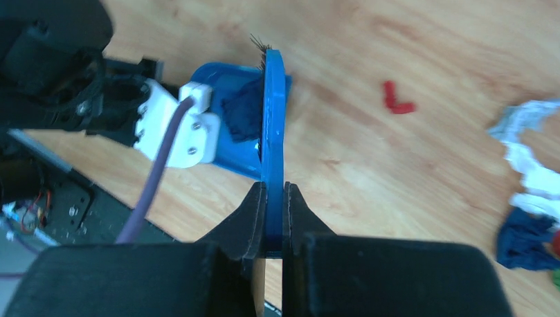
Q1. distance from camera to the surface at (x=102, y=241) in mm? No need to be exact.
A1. 419 millimeters

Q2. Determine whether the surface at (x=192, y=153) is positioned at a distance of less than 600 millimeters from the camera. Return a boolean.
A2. true

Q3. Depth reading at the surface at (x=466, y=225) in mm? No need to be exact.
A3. 338 millimeters

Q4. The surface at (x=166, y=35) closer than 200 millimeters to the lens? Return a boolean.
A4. false

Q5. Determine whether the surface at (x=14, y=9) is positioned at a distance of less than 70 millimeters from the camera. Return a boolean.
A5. false

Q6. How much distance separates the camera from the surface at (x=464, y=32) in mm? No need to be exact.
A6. 309 millimeters

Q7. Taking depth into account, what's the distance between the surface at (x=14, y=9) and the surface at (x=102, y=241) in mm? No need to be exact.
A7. 373 millimeters

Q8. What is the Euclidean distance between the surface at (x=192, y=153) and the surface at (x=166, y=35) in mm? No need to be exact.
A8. 209 millimeters

